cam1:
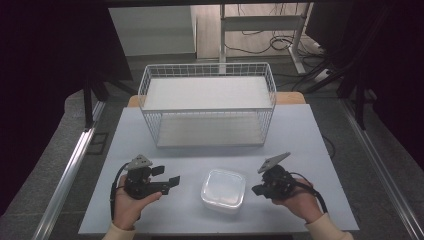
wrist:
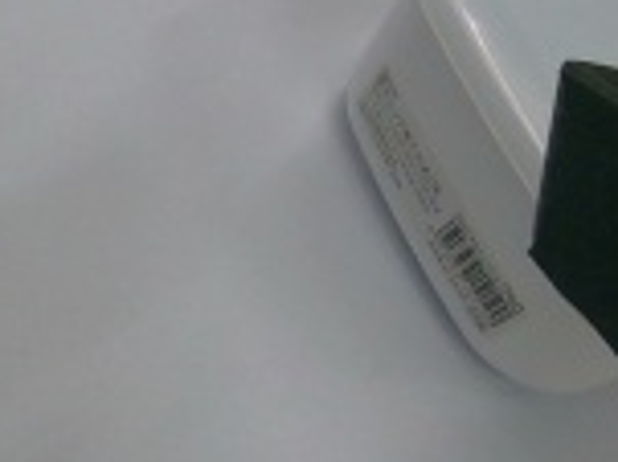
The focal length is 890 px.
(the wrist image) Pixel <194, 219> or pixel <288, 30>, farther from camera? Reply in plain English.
The more distant is pixel <288, 30>.
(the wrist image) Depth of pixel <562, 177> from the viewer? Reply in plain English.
11.0 cm.
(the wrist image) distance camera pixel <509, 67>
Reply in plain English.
It's 19.4 cm away.
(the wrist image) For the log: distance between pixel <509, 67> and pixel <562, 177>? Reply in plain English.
Just about 9.0 cm.
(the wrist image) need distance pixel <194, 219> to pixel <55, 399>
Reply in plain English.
About 5.7 cm.
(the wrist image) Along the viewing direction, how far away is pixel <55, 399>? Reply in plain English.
The camera is 18.9 cm from pixel <55, 399>.
